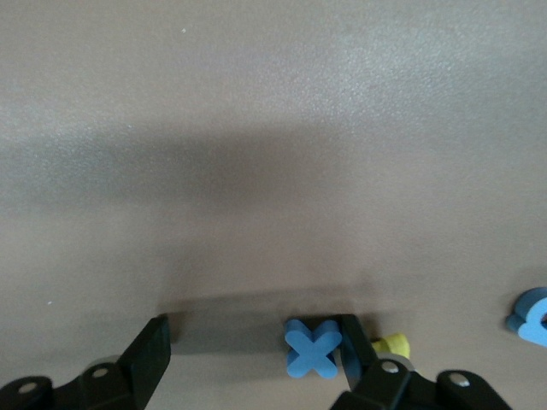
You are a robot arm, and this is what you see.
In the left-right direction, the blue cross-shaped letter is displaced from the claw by 2.6cm right.
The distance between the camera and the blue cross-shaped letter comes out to 14.1cm.
